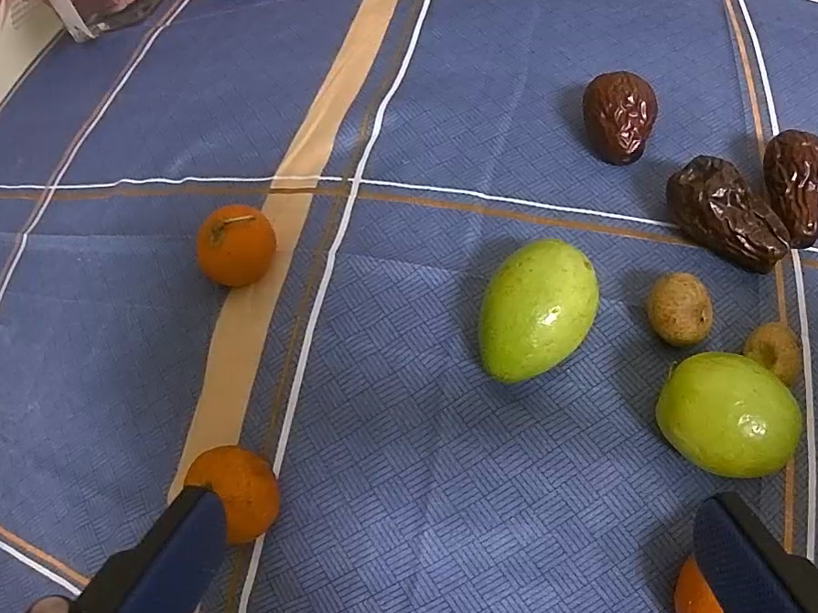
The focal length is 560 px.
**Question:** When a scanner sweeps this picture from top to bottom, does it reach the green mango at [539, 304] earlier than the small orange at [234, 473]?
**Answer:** yes

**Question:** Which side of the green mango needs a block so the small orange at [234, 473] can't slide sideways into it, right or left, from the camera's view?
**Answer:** left

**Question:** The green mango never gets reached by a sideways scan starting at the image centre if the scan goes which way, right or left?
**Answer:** left

